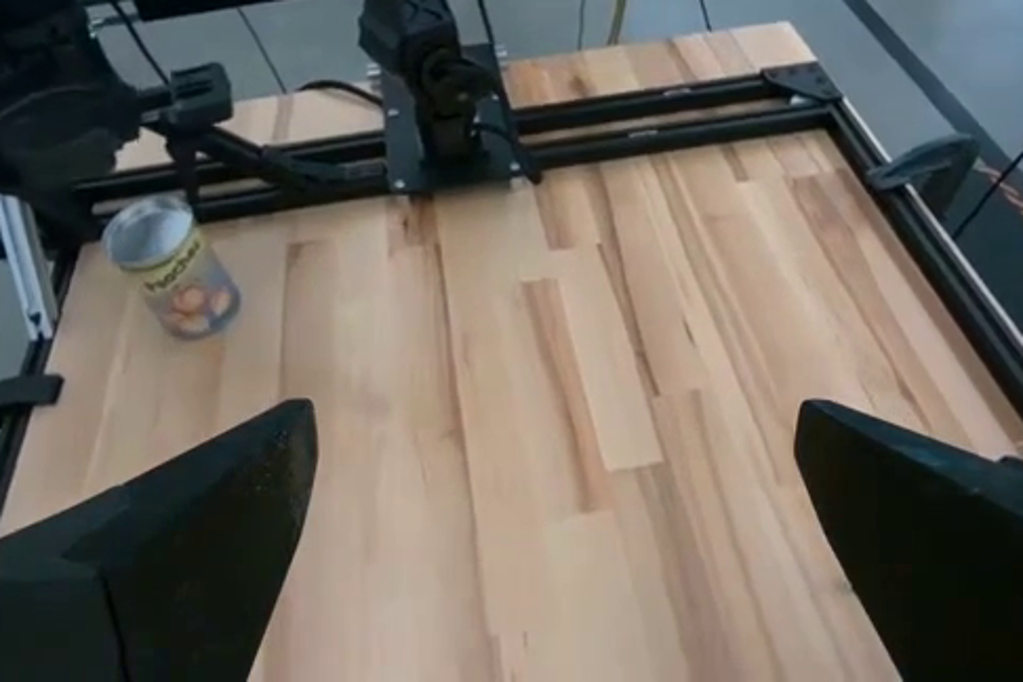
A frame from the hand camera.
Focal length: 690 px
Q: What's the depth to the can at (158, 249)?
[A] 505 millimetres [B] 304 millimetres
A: [A]
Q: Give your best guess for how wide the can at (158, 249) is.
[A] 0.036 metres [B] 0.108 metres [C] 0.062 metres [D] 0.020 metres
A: [C]
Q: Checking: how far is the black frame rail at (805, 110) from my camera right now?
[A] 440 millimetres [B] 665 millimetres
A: [B]
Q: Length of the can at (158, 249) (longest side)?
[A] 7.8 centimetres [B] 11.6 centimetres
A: [B]
